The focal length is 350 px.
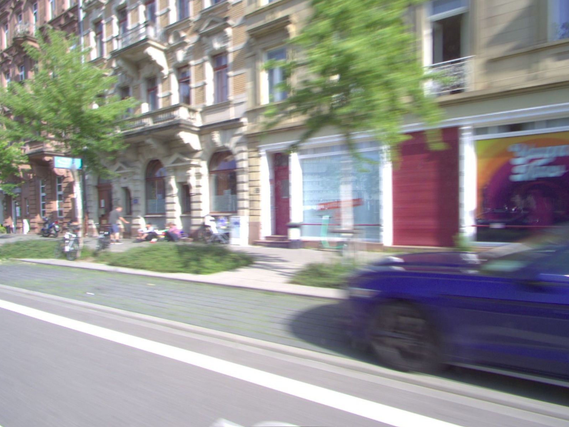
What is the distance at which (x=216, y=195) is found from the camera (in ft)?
53.3

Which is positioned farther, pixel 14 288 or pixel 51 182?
pixel 51 182

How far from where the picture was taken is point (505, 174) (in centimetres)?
955

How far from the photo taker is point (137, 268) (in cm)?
918

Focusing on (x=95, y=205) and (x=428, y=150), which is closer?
(x=428, y=150)

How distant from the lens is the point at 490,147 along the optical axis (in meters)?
9.72

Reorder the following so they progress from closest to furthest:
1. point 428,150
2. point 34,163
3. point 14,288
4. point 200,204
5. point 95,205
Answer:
point 14,288 < point 428,150 < point 200,204 < point 95,205 < point 34,163

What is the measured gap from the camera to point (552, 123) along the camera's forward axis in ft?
29.6

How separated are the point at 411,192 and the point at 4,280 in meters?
11.3

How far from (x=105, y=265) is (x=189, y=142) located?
22.0 ft

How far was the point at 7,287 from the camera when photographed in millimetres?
7987

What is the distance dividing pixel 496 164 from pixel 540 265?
314 inches

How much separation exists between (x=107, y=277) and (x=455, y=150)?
995 cm

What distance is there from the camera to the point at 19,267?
10.7m

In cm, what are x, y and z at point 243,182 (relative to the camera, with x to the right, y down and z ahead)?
(-167, -121, 1426)

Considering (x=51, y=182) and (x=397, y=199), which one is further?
(x=51, y=182)

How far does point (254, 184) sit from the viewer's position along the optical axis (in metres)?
14.0

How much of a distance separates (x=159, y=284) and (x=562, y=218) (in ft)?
32.8

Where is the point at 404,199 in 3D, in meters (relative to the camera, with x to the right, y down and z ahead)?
(3.76, -0.42, 10.94)

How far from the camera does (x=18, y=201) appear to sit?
2599cm

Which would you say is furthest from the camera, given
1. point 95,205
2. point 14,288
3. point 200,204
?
point 95,205

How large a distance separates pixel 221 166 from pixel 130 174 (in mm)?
5505

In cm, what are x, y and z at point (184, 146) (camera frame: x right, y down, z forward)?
(-457, -293, 1612)
